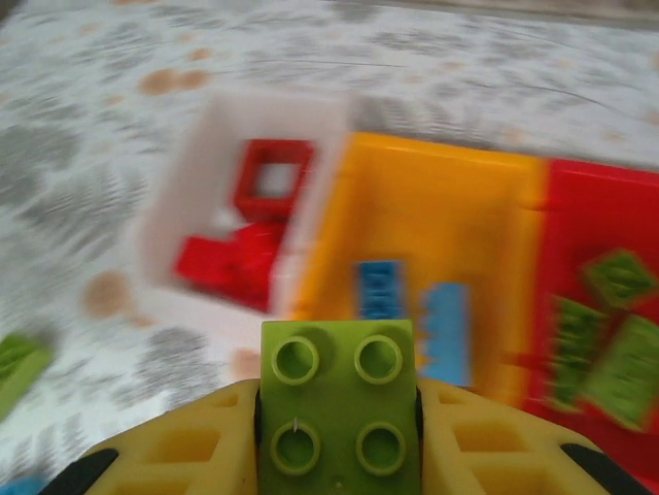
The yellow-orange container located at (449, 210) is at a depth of 29.4 centimetres.
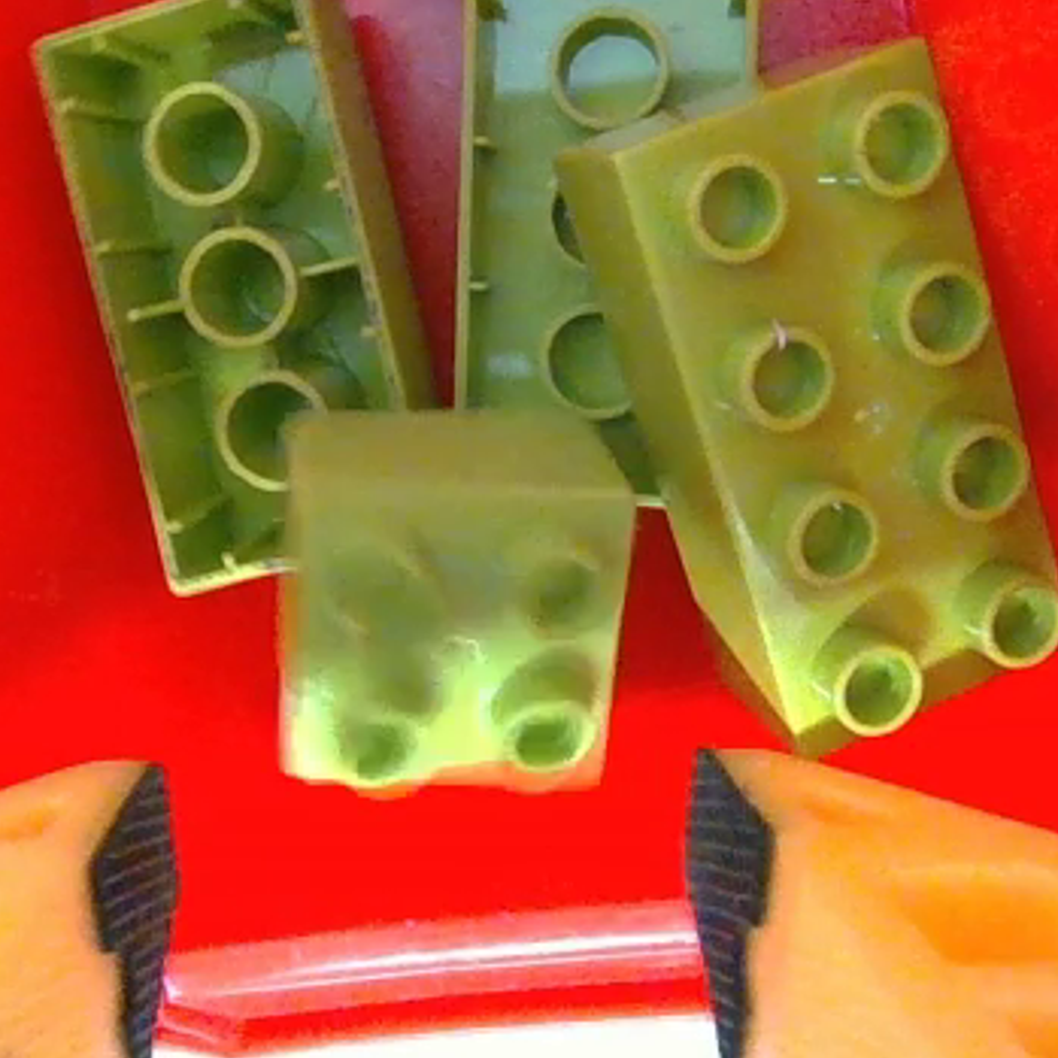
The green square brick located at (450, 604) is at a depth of 10.6 centimetres.
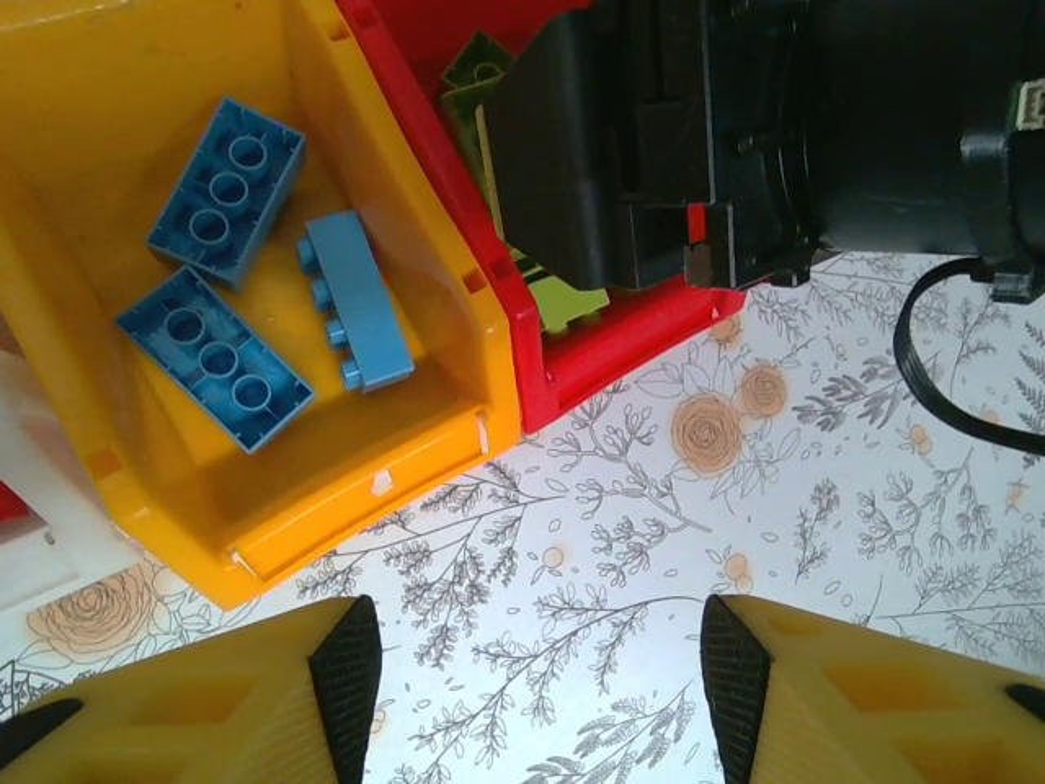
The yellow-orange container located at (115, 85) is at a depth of 19.9 centimetres.
